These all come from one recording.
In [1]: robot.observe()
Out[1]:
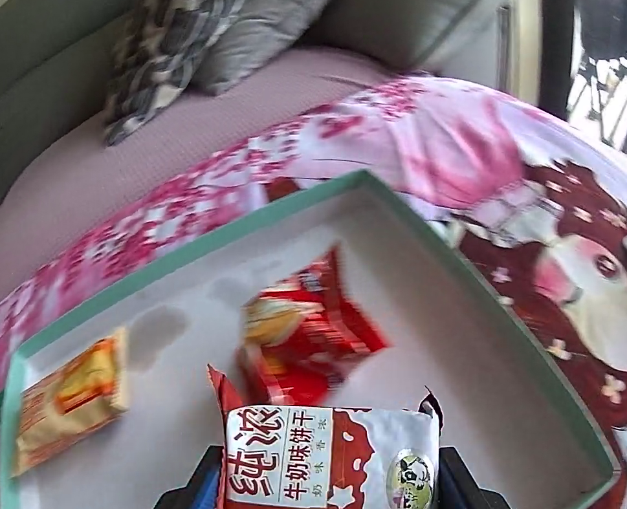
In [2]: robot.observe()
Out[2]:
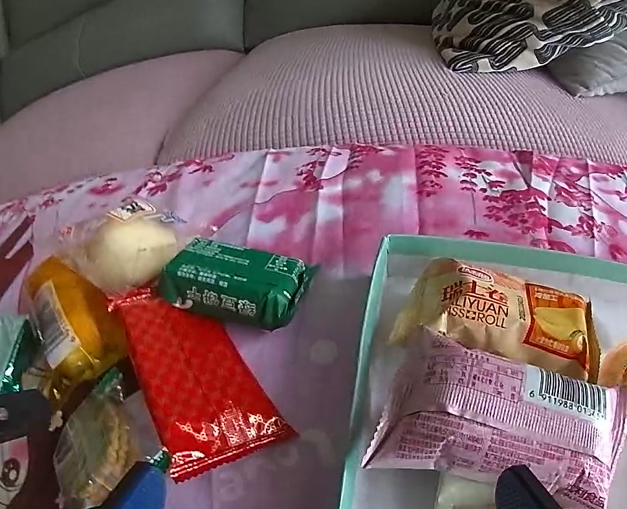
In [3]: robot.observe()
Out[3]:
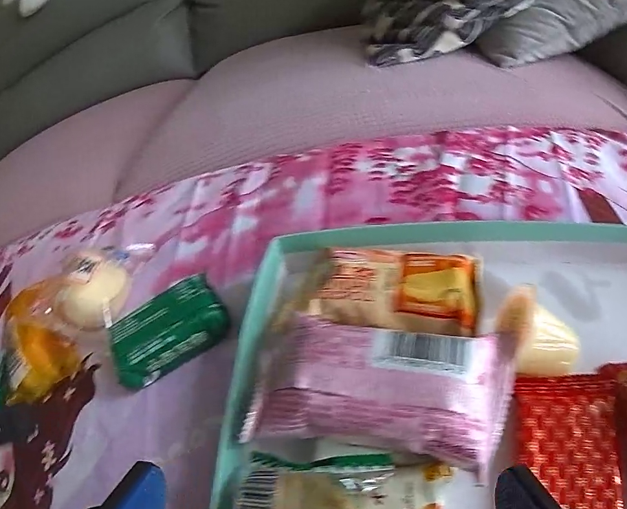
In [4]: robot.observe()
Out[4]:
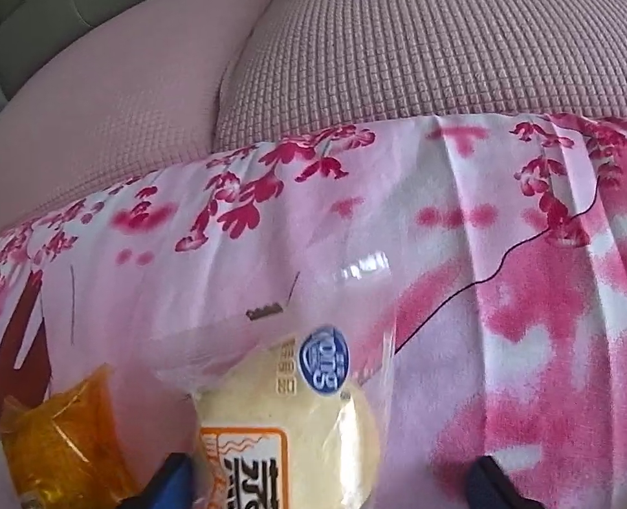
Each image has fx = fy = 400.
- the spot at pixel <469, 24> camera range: 21.6 cm
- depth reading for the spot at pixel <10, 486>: 14.1 cm
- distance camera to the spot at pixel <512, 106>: 18.4 cm
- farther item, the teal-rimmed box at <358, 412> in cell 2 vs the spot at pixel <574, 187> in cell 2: The spot at pixel <574, 187> in cell 2
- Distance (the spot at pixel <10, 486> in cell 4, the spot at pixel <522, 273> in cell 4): 26.5 cm
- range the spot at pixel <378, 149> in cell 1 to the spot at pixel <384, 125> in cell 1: 4.6 cm
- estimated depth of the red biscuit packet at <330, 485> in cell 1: 9.0 cm
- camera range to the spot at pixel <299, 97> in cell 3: 45.7 cm
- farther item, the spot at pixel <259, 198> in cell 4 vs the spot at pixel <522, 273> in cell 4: The spot at pixel <259, 198> in cell 4
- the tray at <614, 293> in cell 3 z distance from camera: 19.2 cm
